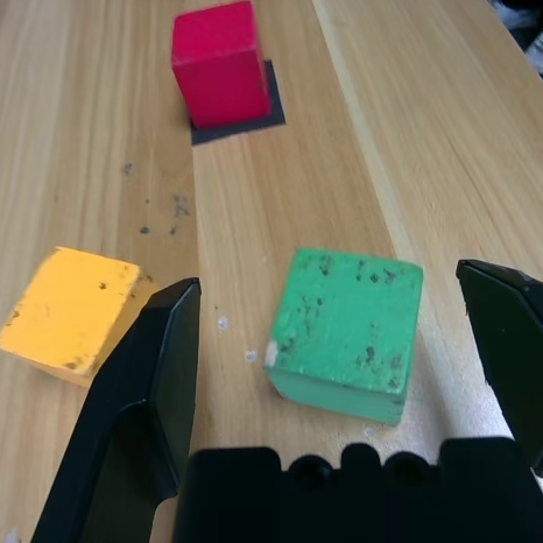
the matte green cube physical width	1.5in
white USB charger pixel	not in the image
